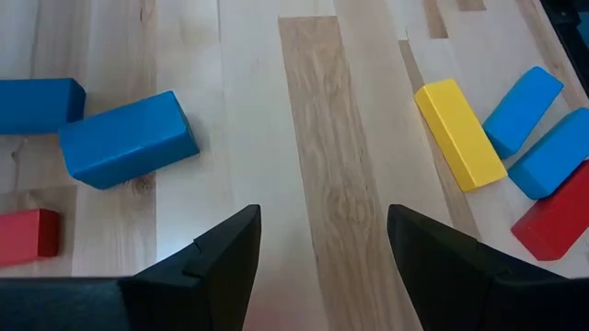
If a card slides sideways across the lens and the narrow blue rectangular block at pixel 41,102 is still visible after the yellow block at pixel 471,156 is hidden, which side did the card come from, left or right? right
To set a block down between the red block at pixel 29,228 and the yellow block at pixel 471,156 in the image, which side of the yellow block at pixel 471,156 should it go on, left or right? left
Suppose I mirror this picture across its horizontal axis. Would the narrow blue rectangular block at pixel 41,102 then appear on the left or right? left
